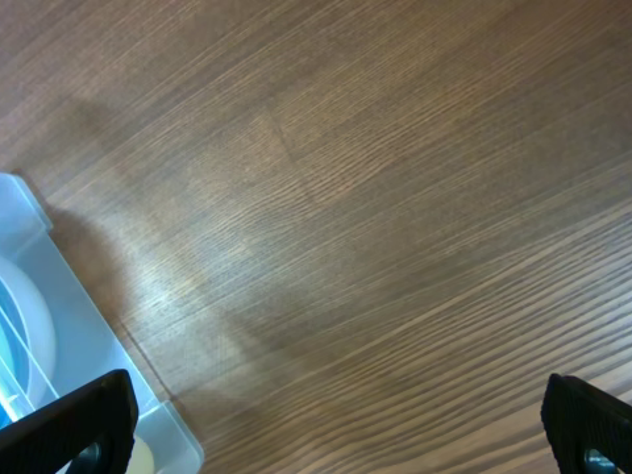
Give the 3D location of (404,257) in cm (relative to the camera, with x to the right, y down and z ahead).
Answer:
(7.4, 1.7, 34.8)

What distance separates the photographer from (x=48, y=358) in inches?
16.29

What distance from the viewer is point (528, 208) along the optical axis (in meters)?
0.319

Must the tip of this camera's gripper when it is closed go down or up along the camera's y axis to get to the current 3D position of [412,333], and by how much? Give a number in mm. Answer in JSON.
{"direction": "down", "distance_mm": 46}

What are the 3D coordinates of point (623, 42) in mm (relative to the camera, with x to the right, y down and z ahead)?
(225, -143, 292)

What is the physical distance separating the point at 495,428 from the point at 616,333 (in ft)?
0.401

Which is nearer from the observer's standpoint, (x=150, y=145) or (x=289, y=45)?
(x=289, y=45)

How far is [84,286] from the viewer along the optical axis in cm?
43.3

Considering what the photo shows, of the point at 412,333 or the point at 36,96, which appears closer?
the point at 412,333

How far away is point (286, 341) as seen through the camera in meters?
0.382

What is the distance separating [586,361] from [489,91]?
0.225m

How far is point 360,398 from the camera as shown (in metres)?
0.369

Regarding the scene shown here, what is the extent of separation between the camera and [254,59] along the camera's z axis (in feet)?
1.204

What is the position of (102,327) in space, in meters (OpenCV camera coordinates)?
(-0.207, 0.088, 0.432)

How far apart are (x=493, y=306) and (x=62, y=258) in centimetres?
40.5

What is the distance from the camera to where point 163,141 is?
39.6 cm

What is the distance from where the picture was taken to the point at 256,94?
36.9 centimetres

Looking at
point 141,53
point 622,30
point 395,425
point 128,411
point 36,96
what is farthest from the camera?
point 36,96

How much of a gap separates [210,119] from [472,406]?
13.08 inches

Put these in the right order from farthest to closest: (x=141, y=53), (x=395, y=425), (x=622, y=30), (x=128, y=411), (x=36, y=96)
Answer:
(x=36, y=96) → (x=141, y=53) → (x=395, y=425) → (x=622, y=30) → (x=128, y=411)

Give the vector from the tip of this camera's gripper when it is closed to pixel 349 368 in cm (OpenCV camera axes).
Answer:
(2.2, 7.9, 27.5)

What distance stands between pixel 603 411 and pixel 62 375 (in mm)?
475

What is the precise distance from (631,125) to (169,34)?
38.6 centimetres

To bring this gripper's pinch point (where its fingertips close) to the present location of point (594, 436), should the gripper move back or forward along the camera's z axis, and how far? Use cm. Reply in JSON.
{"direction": "back", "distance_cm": 2.0}

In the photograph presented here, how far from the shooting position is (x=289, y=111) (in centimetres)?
36.3

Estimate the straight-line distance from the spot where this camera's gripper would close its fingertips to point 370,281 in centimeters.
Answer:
26.6

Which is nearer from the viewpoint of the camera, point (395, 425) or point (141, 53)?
point (395, 425)
